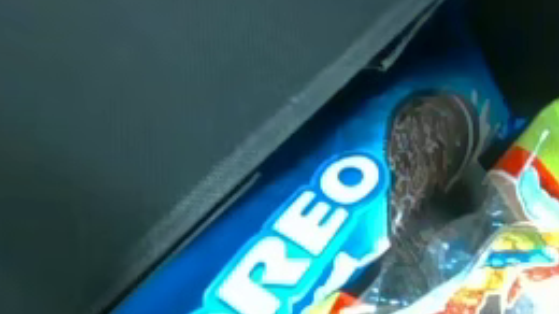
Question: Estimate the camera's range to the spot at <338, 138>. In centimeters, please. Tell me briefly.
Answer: I'd say 19.5cm.

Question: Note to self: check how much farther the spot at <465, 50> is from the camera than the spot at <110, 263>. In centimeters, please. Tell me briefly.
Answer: Close to 9.7cm.

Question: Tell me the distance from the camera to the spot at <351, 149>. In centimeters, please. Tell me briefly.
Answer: About 19.4cm.

